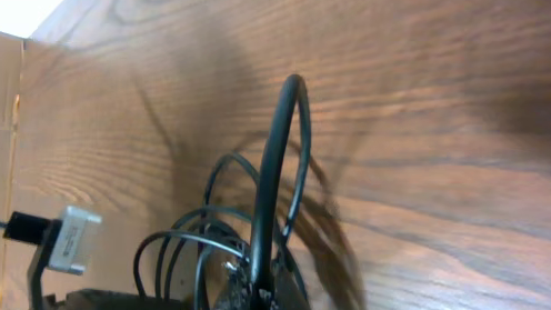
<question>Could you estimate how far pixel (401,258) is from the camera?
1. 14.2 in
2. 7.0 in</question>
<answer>2</answer>
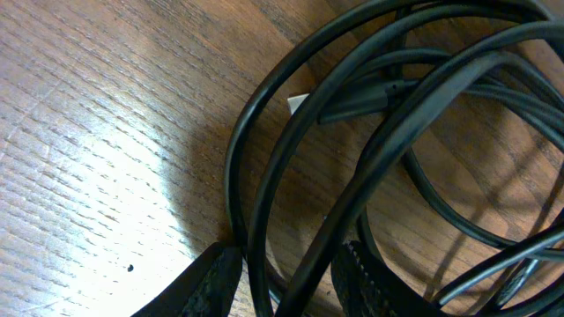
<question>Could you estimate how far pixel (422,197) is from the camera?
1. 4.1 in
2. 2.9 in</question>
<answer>1</answer>
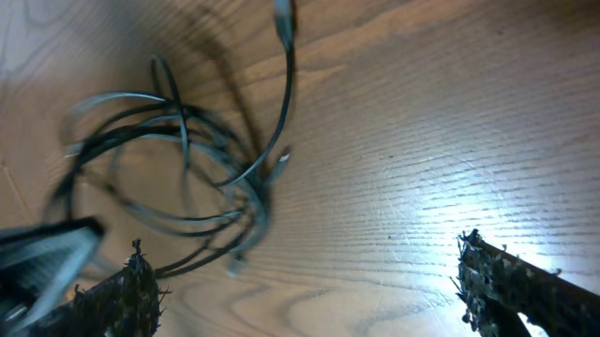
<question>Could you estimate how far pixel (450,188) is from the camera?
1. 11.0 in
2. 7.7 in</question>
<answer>2</answer>
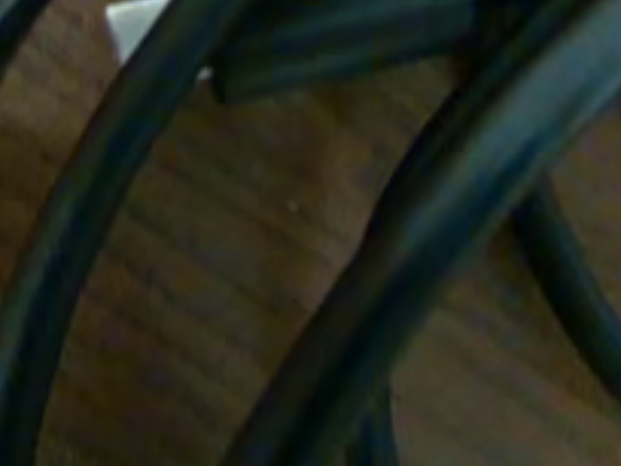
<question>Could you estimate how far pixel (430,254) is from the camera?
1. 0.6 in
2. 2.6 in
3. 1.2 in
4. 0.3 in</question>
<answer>2</answer>
